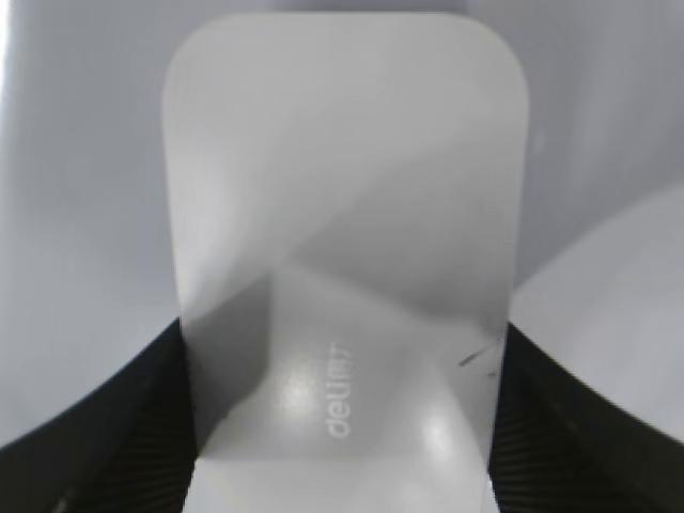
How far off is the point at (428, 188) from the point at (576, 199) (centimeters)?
5.5 cm

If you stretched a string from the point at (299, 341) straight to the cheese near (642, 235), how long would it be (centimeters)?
No cheese in this image

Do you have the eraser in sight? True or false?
True

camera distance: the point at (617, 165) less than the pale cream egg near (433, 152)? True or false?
Not in this picture

